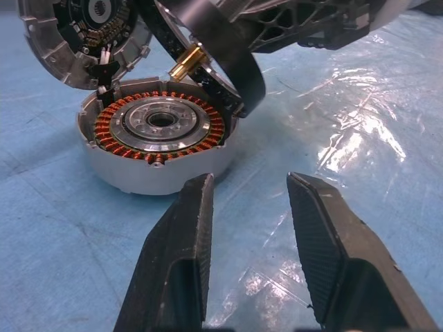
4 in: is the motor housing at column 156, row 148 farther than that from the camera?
Yes
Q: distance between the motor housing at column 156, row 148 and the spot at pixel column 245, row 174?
Best guess: 6.1 cm.
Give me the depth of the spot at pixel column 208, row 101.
18.6 cm or so.
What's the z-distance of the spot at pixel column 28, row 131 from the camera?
It's about 18.5 cm away.
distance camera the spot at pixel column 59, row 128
Roughly 19.0 cm from the viewpoint.
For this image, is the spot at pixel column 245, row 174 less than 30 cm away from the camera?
Yes
